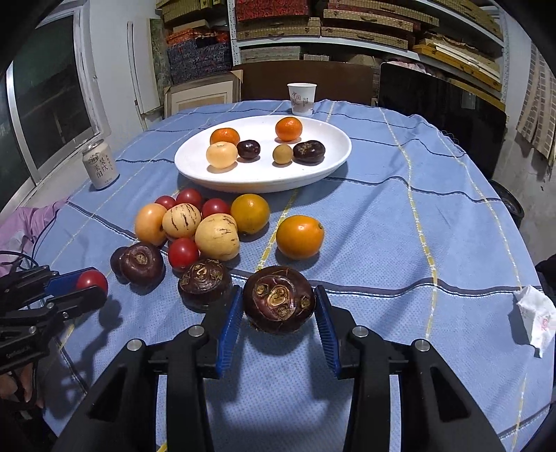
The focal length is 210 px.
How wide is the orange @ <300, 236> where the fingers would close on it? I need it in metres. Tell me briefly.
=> The orange @ <300, 236> has a width of 0.037 metres.
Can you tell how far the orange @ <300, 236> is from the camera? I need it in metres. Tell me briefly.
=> From the viewpoint of this photo, the orange @ <300, 236> is 0.163 metres away.
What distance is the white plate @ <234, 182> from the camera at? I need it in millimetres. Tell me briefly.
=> The white plate @ <234, 182> has a depth from the camera of 203 millimetres.
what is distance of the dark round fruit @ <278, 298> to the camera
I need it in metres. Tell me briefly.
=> The dark round fruit @ <278, 298> is at a depth of 0.110 metres.
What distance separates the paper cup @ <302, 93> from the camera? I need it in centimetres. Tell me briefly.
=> Along the camera's viewing axis, the paper cup @ <302, 93> is 43.4 centimetres out.
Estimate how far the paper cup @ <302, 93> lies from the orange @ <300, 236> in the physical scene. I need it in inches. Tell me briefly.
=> The vector from the orange @ <300, 236> to the paper cup @ <302, 93> has a length of 17.5 inches.
